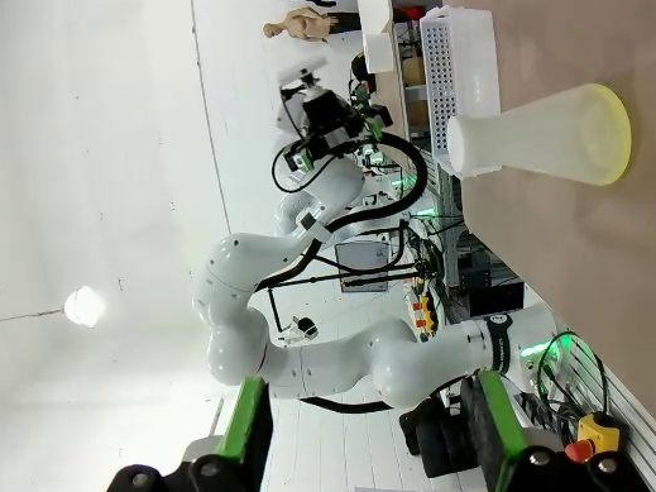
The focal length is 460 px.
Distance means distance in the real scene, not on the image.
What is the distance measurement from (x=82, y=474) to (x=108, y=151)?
3.17 meters

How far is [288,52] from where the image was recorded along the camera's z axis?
4313mm

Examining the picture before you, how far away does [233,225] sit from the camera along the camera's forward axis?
474.8 cm

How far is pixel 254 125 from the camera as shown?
176.49 inches

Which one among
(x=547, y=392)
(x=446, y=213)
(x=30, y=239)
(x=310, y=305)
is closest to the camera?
(x=547, y=392)

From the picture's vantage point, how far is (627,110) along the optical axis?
356 millimetres

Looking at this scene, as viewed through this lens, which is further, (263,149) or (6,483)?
(263,149)

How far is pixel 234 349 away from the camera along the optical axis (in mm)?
830

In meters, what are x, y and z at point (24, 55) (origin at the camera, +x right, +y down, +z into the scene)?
(-3.355, -2.125, 3.932)

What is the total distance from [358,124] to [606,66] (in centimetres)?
32.9

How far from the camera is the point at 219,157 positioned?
178.40 inches

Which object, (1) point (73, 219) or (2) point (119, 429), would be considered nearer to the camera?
(2) point (119, 429)

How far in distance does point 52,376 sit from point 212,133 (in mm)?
3074

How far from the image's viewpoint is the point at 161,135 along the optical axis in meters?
4.40

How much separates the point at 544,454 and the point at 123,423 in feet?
13.21

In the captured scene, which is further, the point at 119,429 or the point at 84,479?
the point at 119,429

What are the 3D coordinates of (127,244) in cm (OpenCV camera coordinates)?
(-220.5, -3.2, 468.0)

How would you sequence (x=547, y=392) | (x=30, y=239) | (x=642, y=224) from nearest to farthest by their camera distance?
(x=642, y=224) < (x=547, y=392) < (x=30, y=239)

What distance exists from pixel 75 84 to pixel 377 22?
12.394ft

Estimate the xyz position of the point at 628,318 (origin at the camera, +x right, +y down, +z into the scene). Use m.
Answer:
(0.312, 0.072, 0.398)

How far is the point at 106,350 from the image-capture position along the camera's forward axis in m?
4.61

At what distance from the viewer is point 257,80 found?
4356 millimetres

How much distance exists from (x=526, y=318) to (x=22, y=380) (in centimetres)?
512.4
